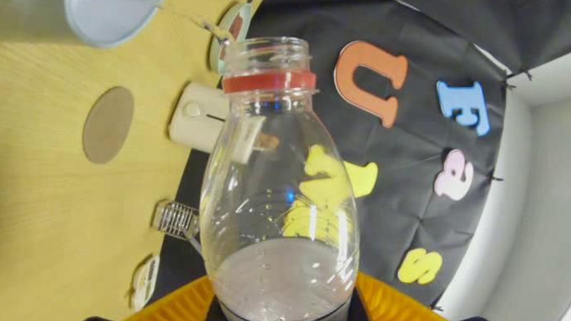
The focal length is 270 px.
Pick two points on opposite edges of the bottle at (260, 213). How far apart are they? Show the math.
Physical size ≈ 5.6 cm
Endpoints: (200, 213), (356, 213)
Apparent size = 356 - 200 = 156 px
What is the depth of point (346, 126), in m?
0.929
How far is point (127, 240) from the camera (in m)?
0.419
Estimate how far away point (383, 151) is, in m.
0.989
